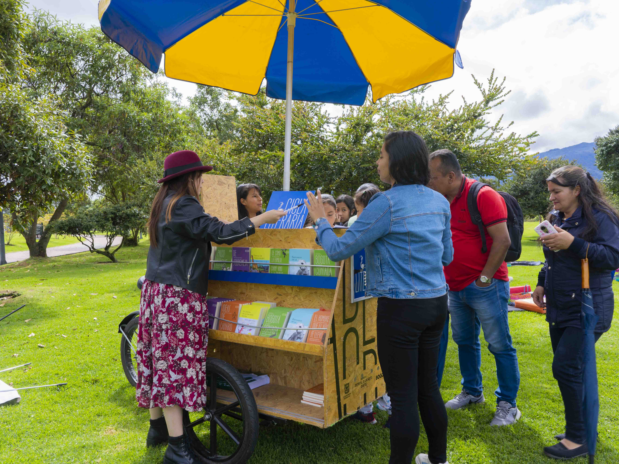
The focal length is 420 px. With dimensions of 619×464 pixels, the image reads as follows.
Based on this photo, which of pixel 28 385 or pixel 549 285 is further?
pixel 28 385

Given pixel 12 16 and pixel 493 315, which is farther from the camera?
pixel 12 16

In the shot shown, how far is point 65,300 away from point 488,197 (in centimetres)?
829

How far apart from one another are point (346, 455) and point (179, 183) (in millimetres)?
2120

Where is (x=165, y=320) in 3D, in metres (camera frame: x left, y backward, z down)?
(0.88, -2.59, 0.54)

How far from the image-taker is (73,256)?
18.8 meters

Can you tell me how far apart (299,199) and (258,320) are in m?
0.87

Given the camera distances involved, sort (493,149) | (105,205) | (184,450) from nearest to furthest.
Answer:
(184,450)
(493,149)
(105,205)

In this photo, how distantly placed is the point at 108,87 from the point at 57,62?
196cm

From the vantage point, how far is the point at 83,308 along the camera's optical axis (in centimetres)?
776

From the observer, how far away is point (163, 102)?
18552mm

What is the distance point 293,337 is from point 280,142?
11.5 m

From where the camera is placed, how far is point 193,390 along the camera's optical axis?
2646 millimetres

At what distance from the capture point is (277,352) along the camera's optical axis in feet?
10.9

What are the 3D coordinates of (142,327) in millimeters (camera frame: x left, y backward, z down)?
(1062, -2689, 607)

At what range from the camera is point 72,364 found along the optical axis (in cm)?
473

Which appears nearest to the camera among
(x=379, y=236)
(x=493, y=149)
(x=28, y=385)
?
(x=379, y=236)

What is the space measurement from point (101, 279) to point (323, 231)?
35.0 ft

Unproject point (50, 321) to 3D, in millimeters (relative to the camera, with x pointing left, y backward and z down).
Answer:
(4168, -6773, 1432)

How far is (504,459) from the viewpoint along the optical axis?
2.83 m

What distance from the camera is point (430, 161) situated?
3.30 m

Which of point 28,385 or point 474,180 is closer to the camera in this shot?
point 474,180

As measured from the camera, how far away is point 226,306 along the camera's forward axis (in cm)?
294
